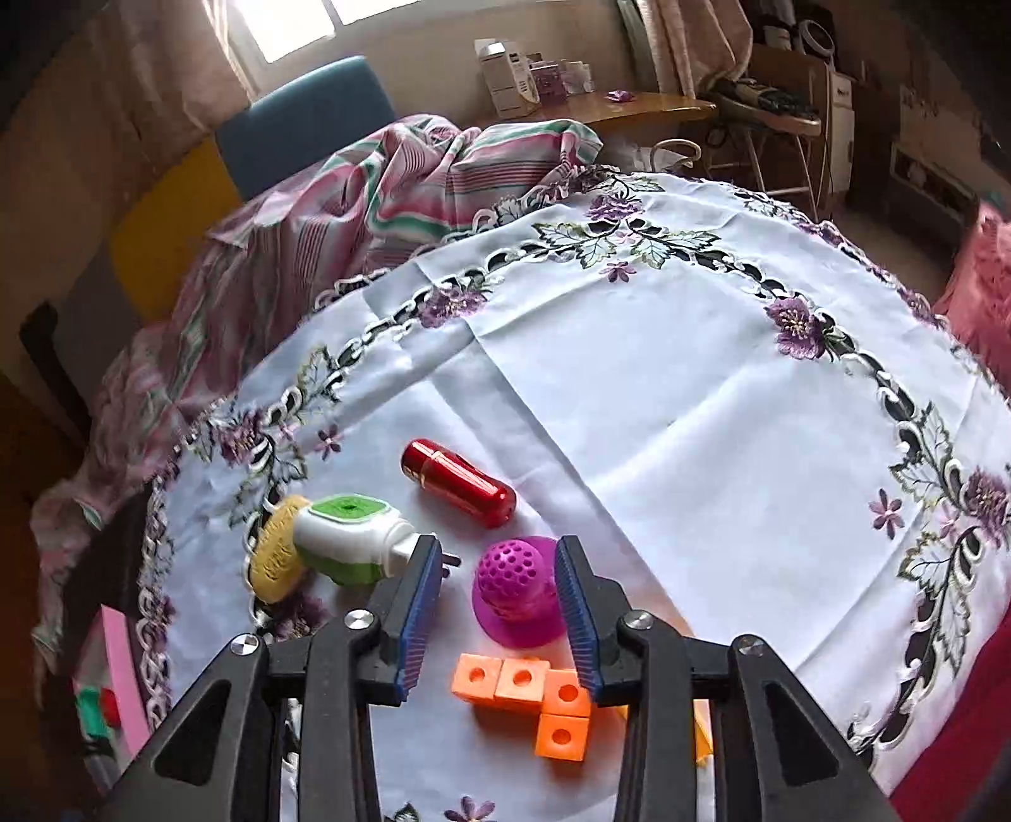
Give your best guess for how wide the red capsule at (459, 481) is. No need to be exact. 2 centimetres
Distance from camera: which is greater, the purple perforated toy at (515, 592) or the red capsule at (459, 481)? the red capsule
how far apart the purple perforated toy at (515, 592) and the embroidered tablecloth at (696, 392)
No need to be exact. 15 centimetres
